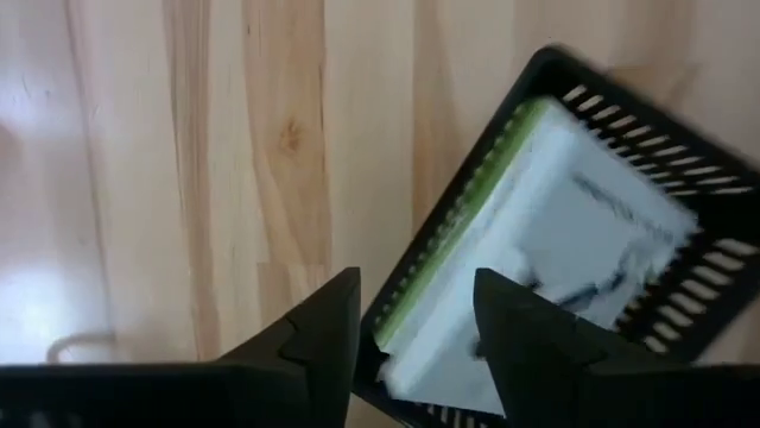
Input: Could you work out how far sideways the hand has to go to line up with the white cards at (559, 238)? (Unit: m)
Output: 0.072 m right
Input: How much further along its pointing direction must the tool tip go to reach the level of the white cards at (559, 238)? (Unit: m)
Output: 0.069 m
